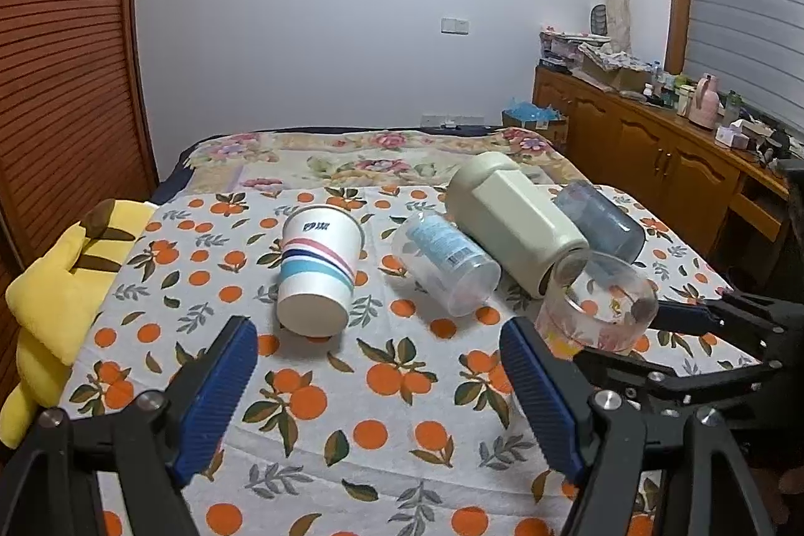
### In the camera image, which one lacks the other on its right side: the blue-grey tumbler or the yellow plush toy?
the blue-grey tumbler

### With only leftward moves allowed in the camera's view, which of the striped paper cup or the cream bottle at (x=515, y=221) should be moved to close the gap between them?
the cream bottle

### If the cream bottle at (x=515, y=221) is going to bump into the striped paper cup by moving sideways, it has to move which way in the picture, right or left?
left

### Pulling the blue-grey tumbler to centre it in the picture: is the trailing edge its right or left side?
right

